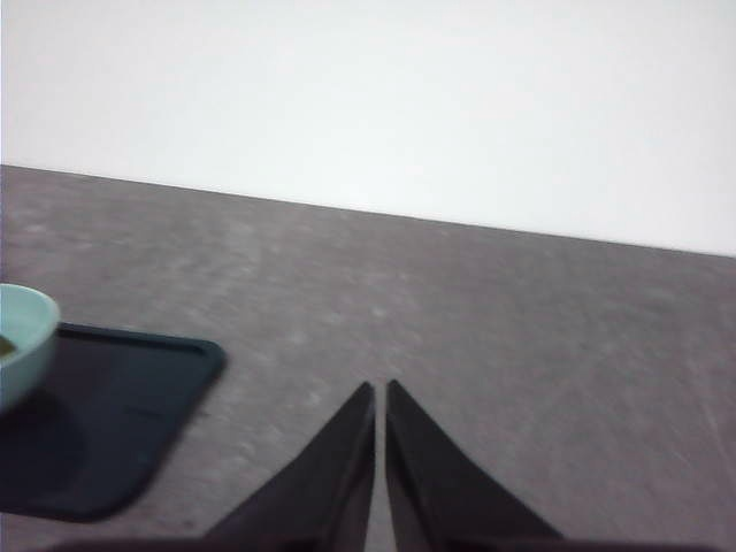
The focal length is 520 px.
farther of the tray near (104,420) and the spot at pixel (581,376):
spot at pixel (581,376)
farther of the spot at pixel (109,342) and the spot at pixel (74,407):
spot at pixel (109,342)
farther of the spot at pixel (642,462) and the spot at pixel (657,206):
spot at pixel (657,206)
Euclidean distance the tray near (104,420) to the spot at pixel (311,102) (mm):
468
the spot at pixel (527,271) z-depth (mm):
583
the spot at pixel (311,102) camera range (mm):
667
